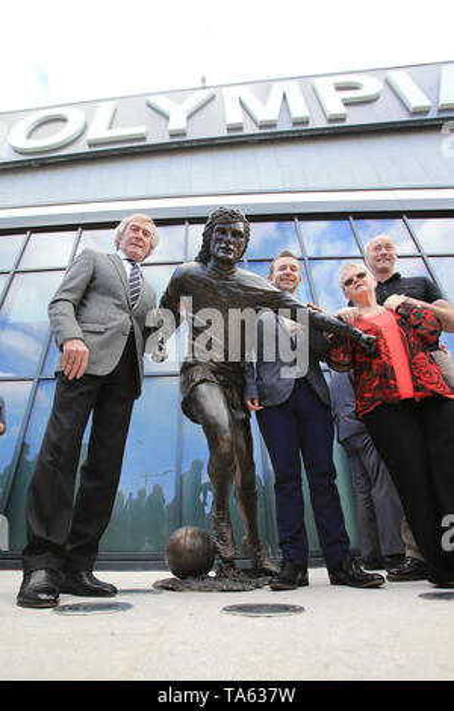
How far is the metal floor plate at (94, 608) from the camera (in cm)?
175.9
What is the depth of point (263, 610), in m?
1.69
